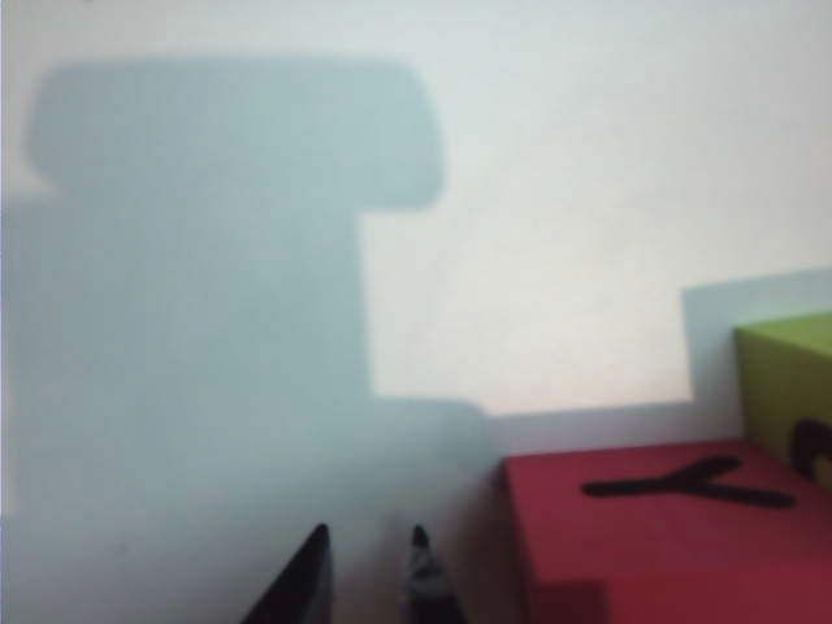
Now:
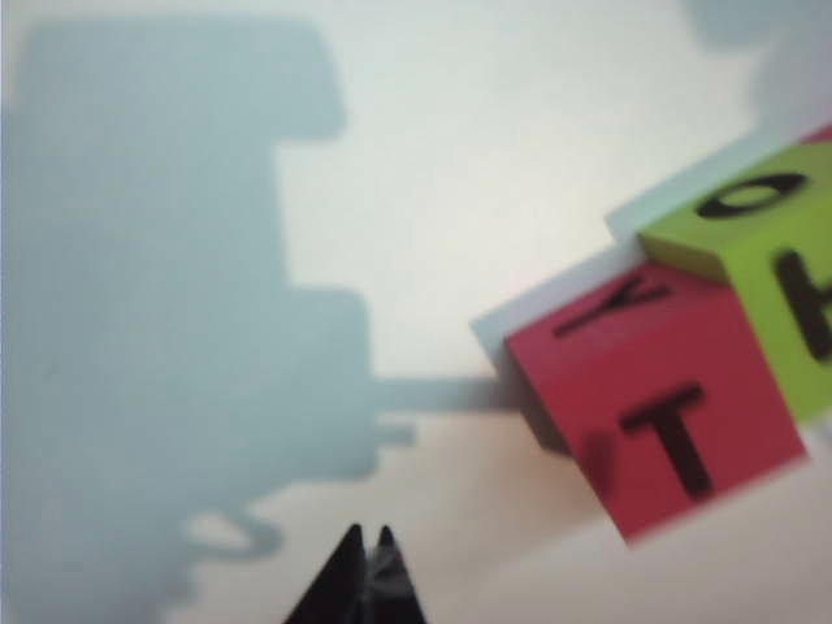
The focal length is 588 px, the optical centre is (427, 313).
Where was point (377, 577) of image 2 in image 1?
on the gripper
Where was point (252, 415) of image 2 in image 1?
out of view
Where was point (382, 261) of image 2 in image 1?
hidden
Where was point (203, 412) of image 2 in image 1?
out of view
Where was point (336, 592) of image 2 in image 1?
on the gripper
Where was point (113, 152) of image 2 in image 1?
[311, 292]
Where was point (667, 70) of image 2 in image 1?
out of view
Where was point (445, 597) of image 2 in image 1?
out of view
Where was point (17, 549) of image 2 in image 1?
out of view
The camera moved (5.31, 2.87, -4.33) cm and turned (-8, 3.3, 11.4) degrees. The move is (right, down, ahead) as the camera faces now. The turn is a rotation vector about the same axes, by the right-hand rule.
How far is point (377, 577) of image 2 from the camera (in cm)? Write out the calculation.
In image 1: it moves with the camera, so can't triangulate
Estimated depth ≈ 8.2 cm
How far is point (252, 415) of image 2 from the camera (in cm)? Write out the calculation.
In image 1: out of view, so can't triangulate
Estimated depth ≈ 18.8 cm
